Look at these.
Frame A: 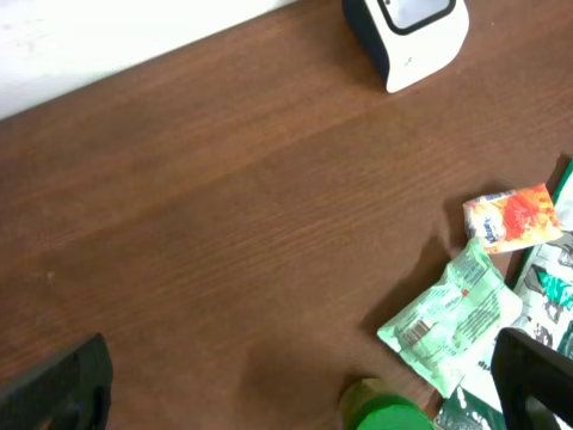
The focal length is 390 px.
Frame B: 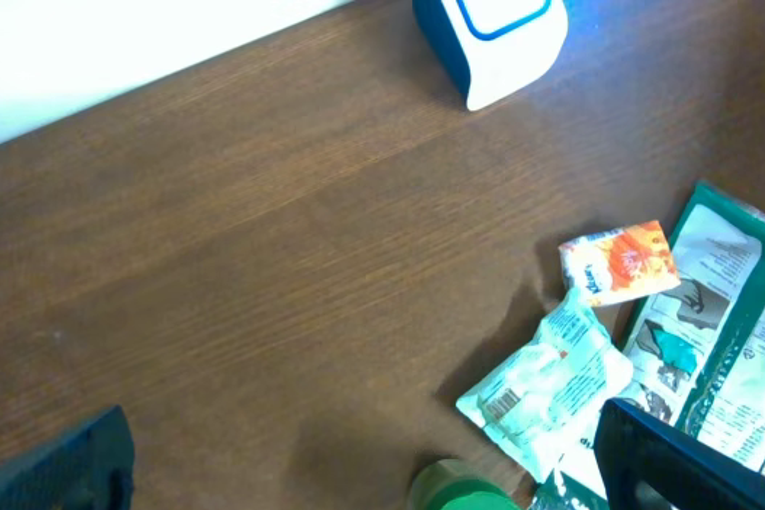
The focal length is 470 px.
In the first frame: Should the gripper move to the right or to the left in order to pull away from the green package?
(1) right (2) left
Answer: 2
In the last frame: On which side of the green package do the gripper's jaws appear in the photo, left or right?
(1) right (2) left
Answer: 2
